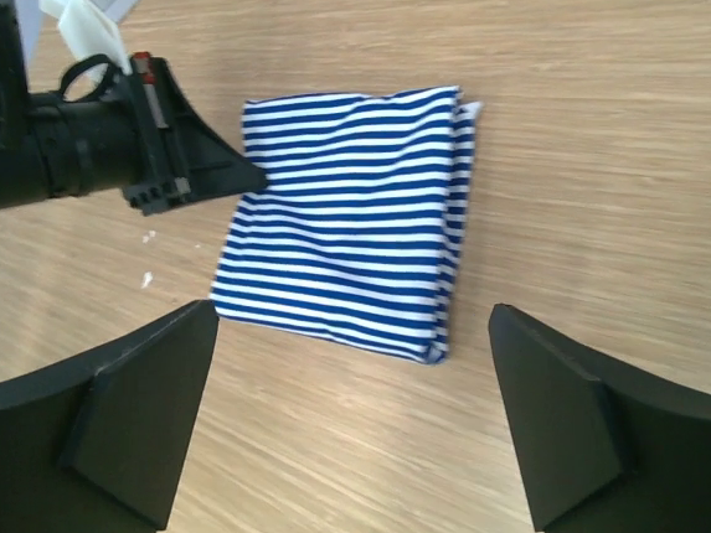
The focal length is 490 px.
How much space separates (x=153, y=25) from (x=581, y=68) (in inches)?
17.54

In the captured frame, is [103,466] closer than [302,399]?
Yes

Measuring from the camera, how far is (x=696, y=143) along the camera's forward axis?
0.261 metres

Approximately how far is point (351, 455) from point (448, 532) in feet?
0.256

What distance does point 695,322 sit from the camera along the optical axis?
9.88 inches

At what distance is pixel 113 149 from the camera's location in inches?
11.78

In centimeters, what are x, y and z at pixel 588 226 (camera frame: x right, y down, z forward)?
(13.7, -2.4, 28.2)

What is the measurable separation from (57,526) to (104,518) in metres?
0.012

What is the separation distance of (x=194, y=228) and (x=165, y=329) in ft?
1.141

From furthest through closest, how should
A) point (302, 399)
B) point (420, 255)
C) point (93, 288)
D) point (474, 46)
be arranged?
point (93, 288)
point (302, 399)
point (474, 46)
point (420, 255)

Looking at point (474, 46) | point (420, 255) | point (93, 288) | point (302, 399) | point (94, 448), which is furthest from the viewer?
point (93, 288)

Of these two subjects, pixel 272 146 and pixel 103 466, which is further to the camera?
pixel 272 146

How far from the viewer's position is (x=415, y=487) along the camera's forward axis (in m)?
0.313

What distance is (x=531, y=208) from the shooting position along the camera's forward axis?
300mm

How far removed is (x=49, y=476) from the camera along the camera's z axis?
7.1 cm

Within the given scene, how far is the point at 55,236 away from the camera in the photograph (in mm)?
553

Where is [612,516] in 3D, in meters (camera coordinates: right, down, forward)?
(0.042, 0.041, 0.079)

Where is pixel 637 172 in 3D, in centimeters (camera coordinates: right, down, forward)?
(16.1, -5.4, 27.3)

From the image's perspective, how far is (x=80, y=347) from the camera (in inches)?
19.73

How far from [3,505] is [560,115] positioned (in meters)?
0.317

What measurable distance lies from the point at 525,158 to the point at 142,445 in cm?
27.6

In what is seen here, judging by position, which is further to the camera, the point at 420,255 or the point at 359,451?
the point at 359,451

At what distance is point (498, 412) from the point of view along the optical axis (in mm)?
294
